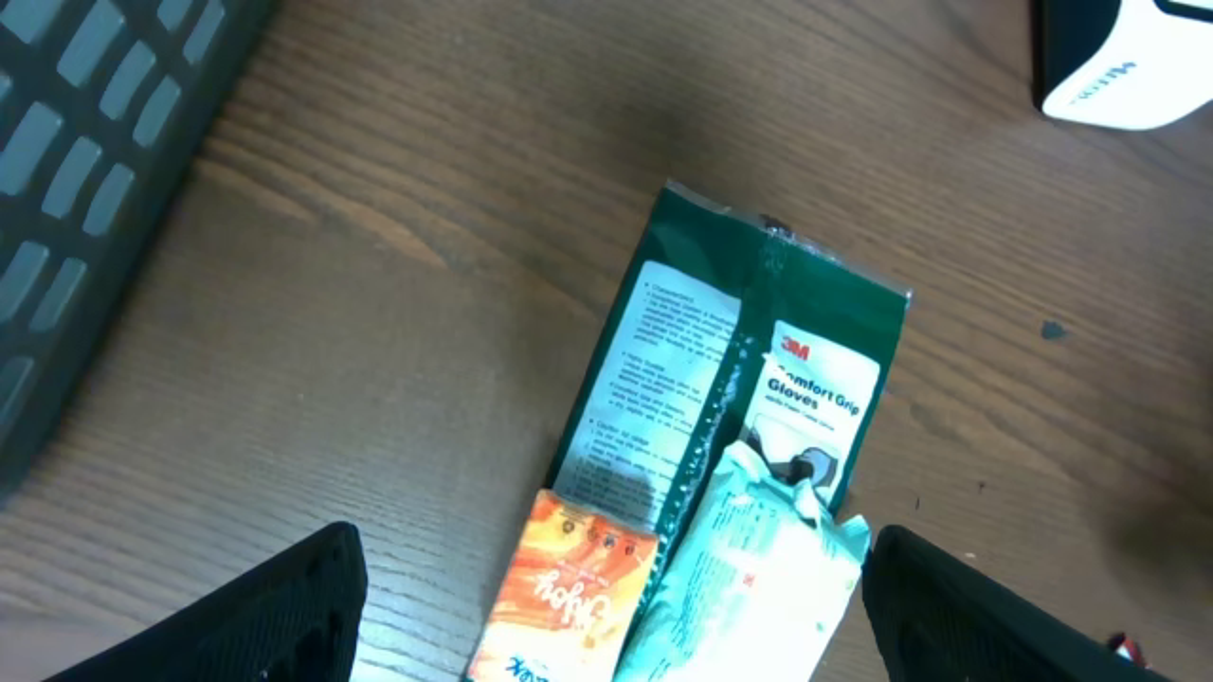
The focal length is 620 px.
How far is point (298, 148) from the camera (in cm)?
27.6
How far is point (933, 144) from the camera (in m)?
0.337
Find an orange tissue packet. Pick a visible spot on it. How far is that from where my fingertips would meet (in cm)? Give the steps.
Where the fingertips would meet: at (604, 560), depth ≈ 9.5 cm
Orange tissue packet: at (565, 605), depth ≈ 23.2 cm
Forward = object depth − fingertip depth = 23.2 − 9.5 = 13.7 cm
Right of the fingertips ≈ -1.6 cm
Down from the fingertips ≈ 6.6 cm
Total distance = √(forward² + right² + down²) = √(13.7² + (-1.6)² + 6.6²) = 15.3 cm
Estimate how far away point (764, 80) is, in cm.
32.4
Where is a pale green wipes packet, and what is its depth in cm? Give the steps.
Pixel: (740, 624)
Edge pixels: (673, 557), (831, 635)
Size in the image = √((831 − 673)² + (635 − 557)²) = 176 px
Physical size ≈ 7.3 cm
Depth = focal length × physical size ÷ size in the image = 620 × 7.3 ÷ 176 = 25.7 cm
